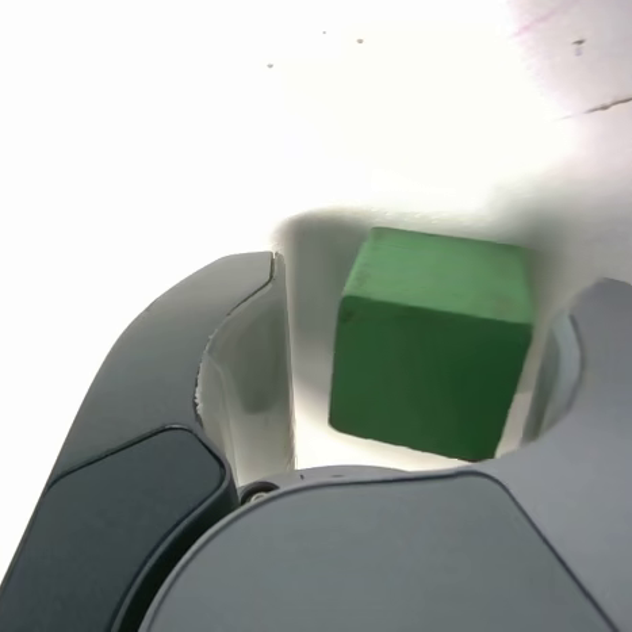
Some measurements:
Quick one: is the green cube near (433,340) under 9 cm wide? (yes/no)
yes
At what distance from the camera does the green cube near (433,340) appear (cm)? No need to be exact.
Around 11 cm.
